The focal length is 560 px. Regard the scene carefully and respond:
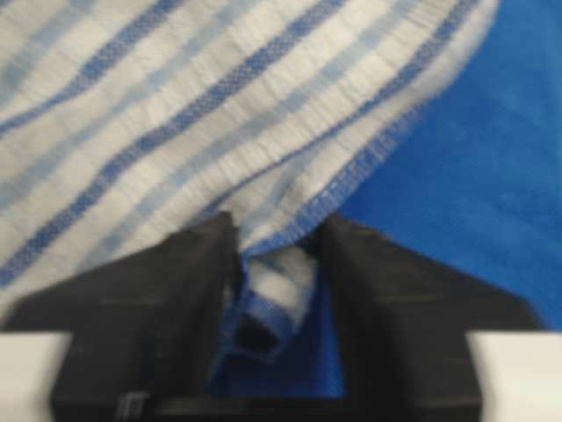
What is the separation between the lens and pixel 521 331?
7.6cm

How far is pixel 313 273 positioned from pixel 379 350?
6.0cm

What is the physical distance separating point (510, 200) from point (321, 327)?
0.06 metres

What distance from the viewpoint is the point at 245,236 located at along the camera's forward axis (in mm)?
143

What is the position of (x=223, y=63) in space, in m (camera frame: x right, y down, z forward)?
(-0.014, -0.041, 0.160)

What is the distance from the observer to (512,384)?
0.213 ft

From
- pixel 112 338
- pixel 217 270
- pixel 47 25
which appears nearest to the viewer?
pixel 112 338

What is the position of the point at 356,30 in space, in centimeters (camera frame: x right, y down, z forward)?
(2.4, -4.9, 15.7)

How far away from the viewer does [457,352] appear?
7.6cm

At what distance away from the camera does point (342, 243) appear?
12.8 cm

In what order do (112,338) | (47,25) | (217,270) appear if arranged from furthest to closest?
(47,25) > (217,270) > (112,338)

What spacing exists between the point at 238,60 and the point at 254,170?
0.03 meters

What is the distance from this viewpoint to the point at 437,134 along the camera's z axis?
15.9 centimetres

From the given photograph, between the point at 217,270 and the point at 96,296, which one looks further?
the point at 217,270

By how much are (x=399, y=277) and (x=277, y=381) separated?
2.37 inches

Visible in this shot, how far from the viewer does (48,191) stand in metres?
0.16

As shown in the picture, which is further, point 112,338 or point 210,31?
point 210,31

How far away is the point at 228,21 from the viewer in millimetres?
161

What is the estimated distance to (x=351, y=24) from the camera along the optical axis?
0.16 metres

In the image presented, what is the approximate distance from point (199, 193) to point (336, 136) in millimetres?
40

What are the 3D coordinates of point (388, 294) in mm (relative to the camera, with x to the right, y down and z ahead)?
(20, 15, 95)

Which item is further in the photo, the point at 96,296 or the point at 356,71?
the point at 356,71

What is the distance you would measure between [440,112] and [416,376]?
103mm
